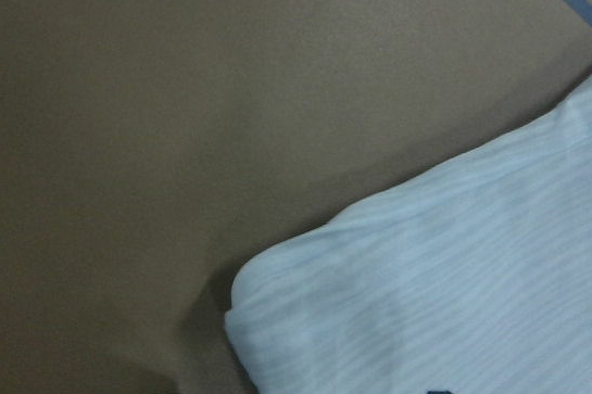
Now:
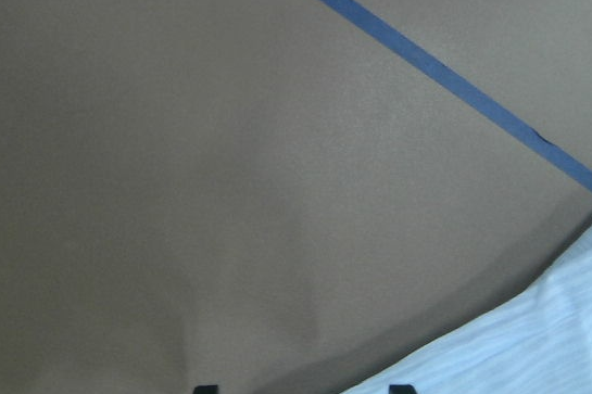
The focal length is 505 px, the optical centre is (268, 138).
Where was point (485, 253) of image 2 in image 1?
[503, 82]
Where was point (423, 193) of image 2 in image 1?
[445, 16]
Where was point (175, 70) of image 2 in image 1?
out of view
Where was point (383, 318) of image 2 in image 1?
[409, 134]
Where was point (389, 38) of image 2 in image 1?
out of view
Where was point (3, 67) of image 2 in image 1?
out of view
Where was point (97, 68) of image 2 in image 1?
out of view
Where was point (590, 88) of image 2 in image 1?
out of view
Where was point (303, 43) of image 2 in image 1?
out of view
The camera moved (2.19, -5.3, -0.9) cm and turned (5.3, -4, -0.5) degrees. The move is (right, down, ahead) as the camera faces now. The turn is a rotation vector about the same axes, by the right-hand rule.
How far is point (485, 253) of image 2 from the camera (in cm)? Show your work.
Match in image 1: (503, 82)
Lens distortion: small
Corrected for the turn = (503, 82) rotated by (-5.3, 4, 0.5) degrees = (546, 130)
Shift in y = 130 - 253 = -123 px
Pixels from centre = 130 - 138 = -8 px
Depth = (focal length * move down - pixels from centre * move ahead) / shift = (505 * (-5.3) - (-8) * (-0.9)) / (-123) = (-2676.5 - 7.2) / (-123) = -2683.7 / (-123) = 21.8 cm
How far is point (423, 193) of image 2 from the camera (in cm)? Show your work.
Match in image 1: (445, 16)
Lens distortion: small
Corrected for the turn = (445, 16) rotated by (-5.3, 4, 0.5) degrees = (483, 64)
Shift in y = 64 - 193 = -129 px
Pixels from centre = 64 - 138 = -74 px
Depth = (focal length * move down - pixels from centre * move ahead) / shift = (505 * (-5.3) - (-74) * (-0.9)) / (-129) = (-2676.5 - 66.6) / (-129) = -2743.1 / (-129) = 21.3 cm
